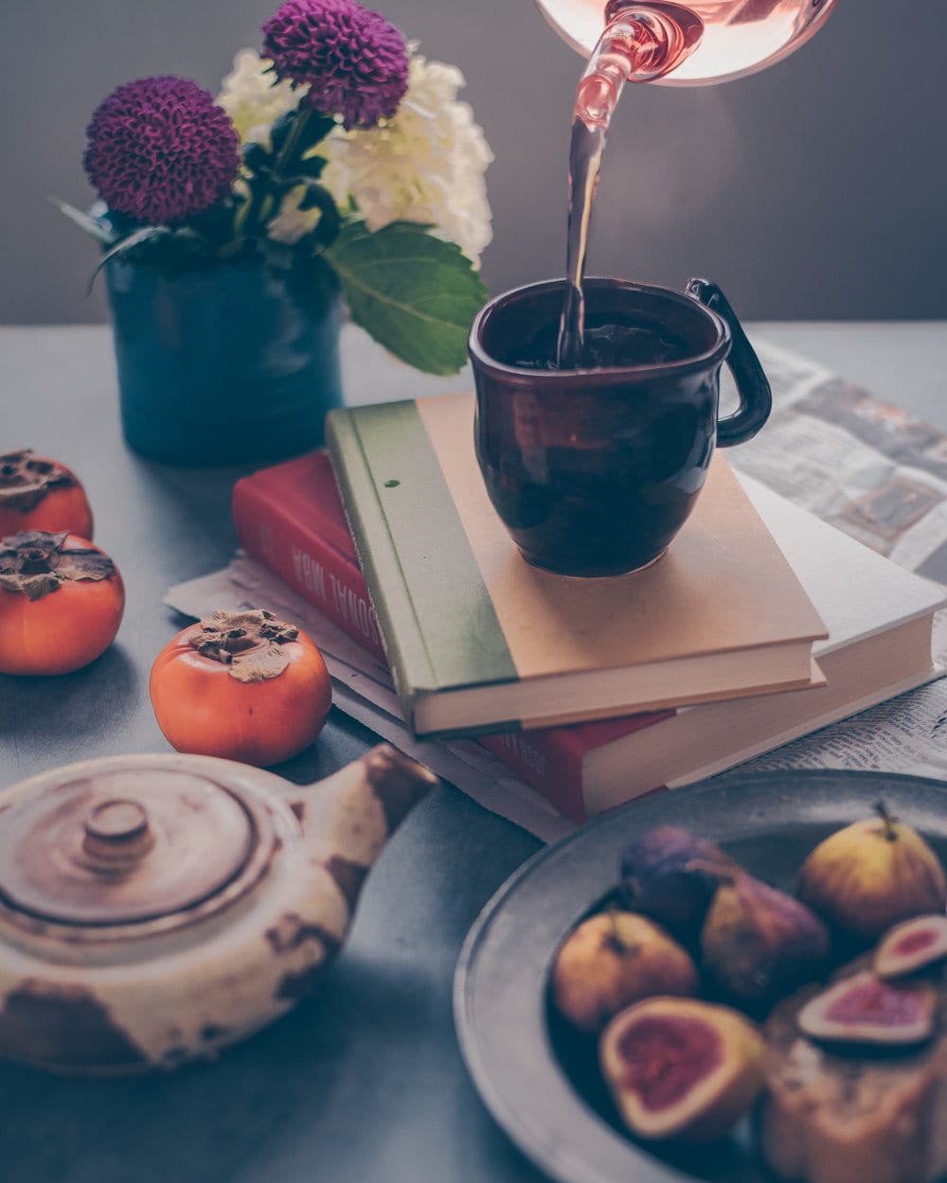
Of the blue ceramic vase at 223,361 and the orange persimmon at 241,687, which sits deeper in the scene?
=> the blue ceramic vase
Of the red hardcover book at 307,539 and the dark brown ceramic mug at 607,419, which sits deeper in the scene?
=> the red hardcover book
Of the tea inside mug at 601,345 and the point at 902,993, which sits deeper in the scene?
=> the tea inside mug at 601,345
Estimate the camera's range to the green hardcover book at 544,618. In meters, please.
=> 0.654 m
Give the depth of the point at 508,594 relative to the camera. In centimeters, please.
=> 66.7 cm
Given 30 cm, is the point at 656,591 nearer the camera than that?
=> no
